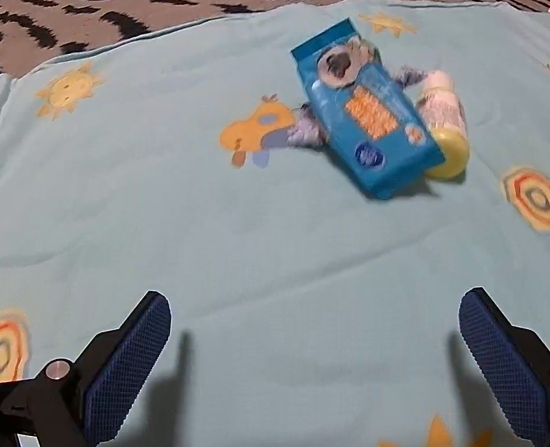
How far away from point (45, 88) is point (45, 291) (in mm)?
207

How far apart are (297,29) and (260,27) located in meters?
0.04

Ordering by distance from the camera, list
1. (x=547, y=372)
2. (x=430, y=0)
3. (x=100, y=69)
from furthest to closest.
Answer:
1. (x=430, y=0)
2. (x=100, y=69)
3. (x=547, y=372)

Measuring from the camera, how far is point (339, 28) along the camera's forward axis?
17.8 centimetres

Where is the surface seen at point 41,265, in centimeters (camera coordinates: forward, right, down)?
(15.4, -11.9, 2.4)

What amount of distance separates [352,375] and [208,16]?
356 millimetres

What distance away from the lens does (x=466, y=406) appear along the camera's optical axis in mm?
108

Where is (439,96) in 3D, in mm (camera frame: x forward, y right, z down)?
(182, 93, -72)

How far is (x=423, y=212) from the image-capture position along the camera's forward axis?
0.16 meters

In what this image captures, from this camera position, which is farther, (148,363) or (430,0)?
(430,0)

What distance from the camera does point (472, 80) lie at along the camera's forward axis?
23.0 cm

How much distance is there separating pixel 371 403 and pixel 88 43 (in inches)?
16.06

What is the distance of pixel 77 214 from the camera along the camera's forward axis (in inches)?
6.83

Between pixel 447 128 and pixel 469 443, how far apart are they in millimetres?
147

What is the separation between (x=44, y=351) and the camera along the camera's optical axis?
5.03 inches

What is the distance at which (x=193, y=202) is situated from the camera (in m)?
0.17

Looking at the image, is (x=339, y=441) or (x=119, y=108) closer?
(x=339, y=441)

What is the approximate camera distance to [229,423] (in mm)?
113

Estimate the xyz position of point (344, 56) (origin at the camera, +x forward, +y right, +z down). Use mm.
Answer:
(176, 36, -89)

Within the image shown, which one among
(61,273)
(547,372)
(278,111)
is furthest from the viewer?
(278,111)

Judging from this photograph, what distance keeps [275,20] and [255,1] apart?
88mm

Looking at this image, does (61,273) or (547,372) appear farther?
(61,273)

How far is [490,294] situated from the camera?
134 mm
